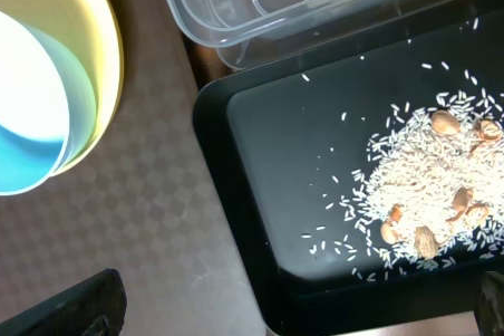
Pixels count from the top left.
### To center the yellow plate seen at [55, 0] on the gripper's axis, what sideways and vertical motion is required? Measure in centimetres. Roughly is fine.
Move 17 centimetres left and 8 centimetres up.

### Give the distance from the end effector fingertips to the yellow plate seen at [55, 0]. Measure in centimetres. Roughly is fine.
Around 28 centimetres, I'd say.

